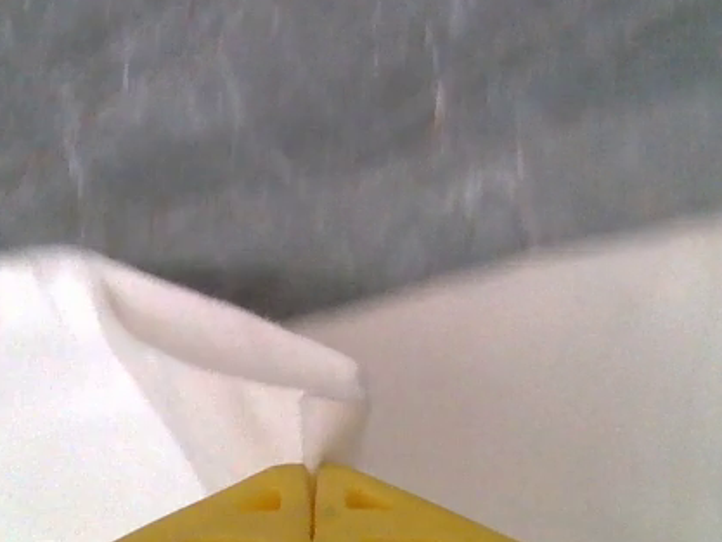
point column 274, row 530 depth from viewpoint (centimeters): 7
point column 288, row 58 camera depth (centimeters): 22
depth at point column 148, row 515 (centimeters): 20
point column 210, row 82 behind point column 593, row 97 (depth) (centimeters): 4
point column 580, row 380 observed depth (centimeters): 19
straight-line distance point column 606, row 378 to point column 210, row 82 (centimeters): 15
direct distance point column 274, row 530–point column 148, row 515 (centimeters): 15
